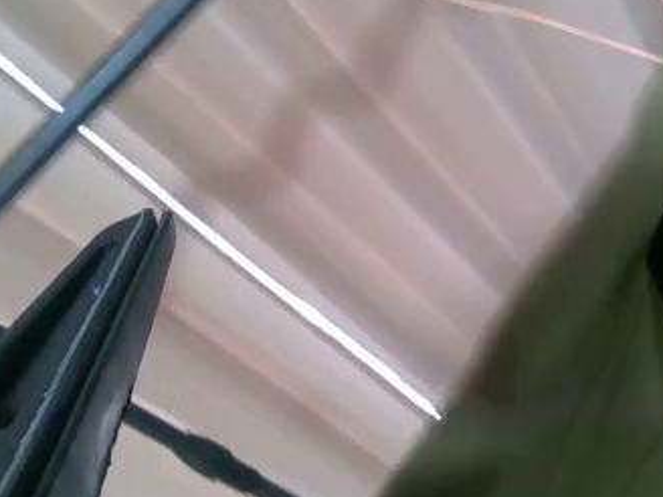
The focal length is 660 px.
Question: I want to know how far the surface at (77, 227) is from the surface at (75, 168).
A. 5 in B. 2 in C. 3 in D. 9 in
Answer: C. 3 in

Question: Give the depth of the surface at (203, 399) relative to the camera.
A. 9 in B. 18 in C. 36 in D. 4 in
Answer: C. 36 in

Question: The surface at (423, 91): more than 40 in from the lens or not?
A. Yes B. No
Answer: B. No

Question: Range to the surface at (77, 227)?
A. 31 in B. 15 in
Answer: A. 31 in

Question: Between the surface at (191, 300) and the surface at (75, 168), what's closest to the camera?
A. the surface at (191, 300) B. the surface at (75, 168)
Answer: B. the surface at (75, 168)

Question: What is the depth value of the surface at (27, 221)?
A. 30 in B. 19 in
Answer: A. 30 in

Question: For this image, determine the depth of the surface at (53, 205).
A. 52 in B. 30 in
Answer: B. 30 in

